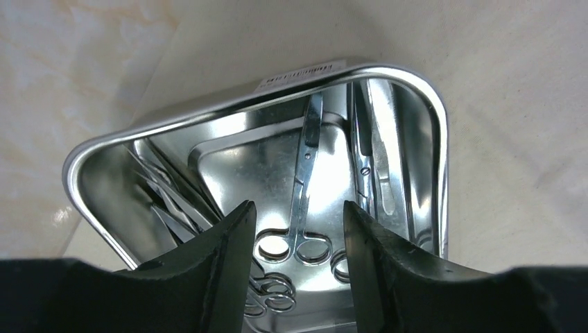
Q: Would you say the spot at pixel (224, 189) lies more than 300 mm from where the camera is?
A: nope
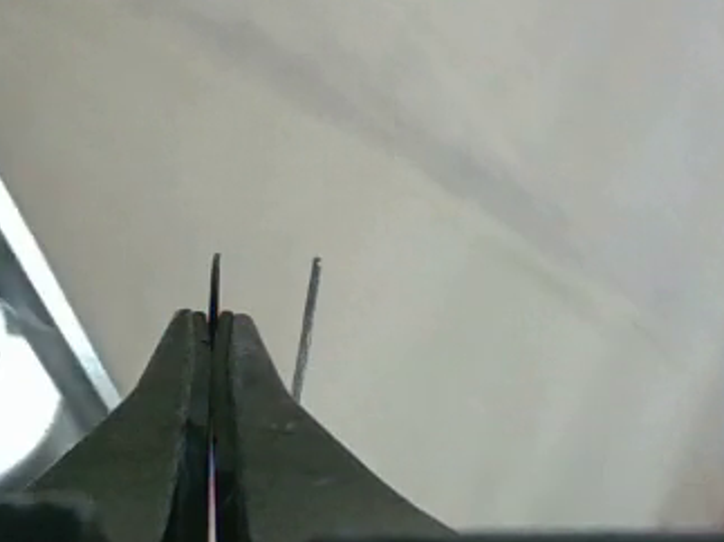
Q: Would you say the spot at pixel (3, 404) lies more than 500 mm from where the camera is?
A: nope
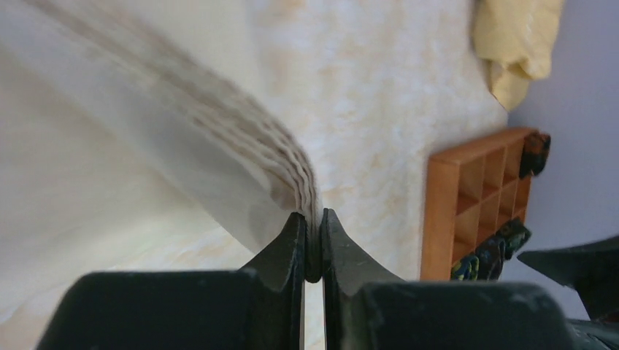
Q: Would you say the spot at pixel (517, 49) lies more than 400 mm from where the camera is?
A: yep
